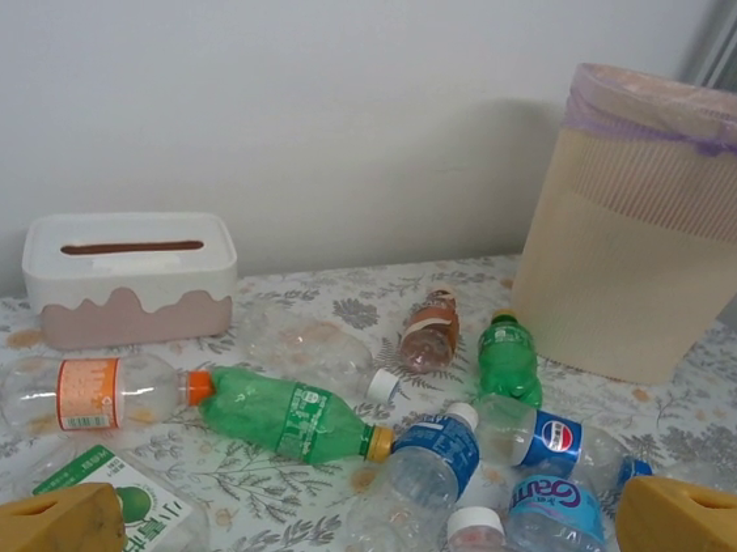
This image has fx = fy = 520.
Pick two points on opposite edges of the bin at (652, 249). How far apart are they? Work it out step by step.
Real size ≈ 35.7 cm
Edges: (614, 377), (698, 88)
Size in pixels = sqrt((698 - 614)^2 + (377 - 88)^2) = 301 px
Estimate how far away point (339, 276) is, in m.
0.698
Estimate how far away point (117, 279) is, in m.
0.467
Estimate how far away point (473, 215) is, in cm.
83.4
